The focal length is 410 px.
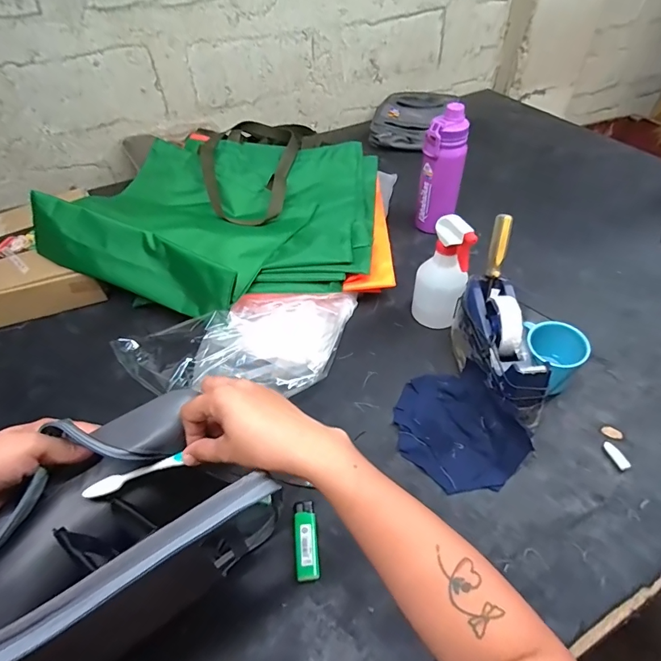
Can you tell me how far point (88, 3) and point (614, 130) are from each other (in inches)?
70.97

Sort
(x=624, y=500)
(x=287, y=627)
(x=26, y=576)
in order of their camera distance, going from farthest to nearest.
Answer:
(x=624, y=500) → (x=287, y=627) → (x=26, y=576)

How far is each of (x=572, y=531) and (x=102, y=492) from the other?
19.03 inches

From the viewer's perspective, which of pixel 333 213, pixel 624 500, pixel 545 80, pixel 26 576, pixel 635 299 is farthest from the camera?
pixel 545 80

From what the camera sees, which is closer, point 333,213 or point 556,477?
point 556,477

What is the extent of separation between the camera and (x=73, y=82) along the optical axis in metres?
0.93

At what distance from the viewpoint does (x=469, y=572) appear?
0.911ft

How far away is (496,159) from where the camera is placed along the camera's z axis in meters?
1.04

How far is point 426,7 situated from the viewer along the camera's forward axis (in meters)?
1.17

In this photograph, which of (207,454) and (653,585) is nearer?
(207,454)

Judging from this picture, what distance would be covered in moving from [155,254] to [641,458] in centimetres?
75.8

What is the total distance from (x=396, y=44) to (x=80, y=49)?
827 millimetres

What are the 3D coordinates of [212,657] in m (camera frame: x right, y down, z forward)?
(-0.113, 0.315, 0.396)

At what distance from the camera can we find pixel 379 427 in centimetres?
56.3

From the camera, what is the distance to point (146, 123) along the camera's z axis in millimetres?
1060

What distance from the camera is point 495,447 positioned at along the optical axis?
0.51 metres

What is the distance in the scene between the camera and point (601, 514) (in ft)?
1.55

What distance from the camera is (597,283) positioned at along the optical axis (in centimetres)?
72.5

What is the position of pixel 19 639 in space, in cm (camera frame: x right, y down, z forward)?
(-18.2, 18.0, 24.0)

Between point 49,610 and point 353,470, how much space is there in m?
0.20

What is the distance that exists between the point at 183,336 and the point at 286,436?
420 mm

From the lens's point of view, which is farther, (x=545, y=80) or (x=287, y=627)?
(x=545, y=80)

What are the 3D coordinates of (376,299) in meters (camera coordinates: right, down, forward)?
(0.081, -0.055, 0.730)
